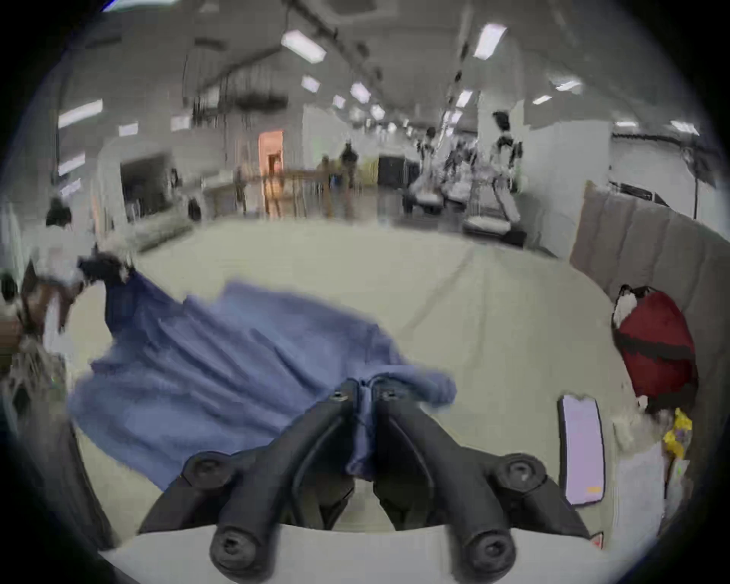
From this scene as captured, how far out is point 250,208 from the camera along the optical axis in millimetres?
3629

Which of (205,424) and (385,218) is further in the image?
(385,218)

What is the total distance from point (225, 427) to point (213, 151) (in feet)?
28.22

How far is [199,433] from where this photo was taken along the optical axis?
0.13m

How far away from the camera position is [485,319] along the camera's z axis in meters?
0.35

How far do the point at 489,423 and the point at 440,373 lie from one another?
0.09 meters

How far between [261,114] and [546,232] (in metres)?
8.67

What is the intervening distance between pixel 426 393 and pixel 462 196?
190.63 inches

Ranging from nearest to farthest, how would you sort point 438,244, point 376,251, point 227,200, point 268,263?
1. point 268,263
2. point 376,251
3. point 438,244
4. point 227,200

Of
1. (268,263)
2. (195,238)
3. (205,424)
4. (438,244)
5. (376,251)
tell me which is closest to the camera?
(205,424)

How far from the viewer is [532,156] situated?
217.2 cm

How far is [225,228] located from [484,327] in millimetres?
1268

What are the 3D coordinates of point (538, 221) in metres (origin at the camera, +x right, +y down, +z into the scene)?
(2.438, -1.000, 2.278)

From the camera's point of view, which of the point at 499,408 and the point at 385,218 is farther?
the point at 385,218

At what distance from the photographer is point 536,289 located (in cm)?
44.2

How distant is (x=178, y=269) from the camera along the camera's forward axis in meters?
0.54

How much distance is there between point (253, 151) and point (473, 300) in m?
8.76

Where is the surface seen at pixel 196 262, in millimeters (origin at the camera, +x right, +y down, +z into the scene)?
(-573, -101, 585)

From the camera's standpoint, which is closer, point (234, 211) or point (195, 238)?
point (195, 238)

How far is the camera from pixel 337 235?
78.3cm

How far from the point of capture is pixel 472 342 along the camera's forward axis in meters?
0.30

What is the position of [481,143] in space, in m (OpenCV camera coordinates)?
(2.874, -3.688, 3.990)

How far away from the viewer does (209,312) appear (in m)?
0.31
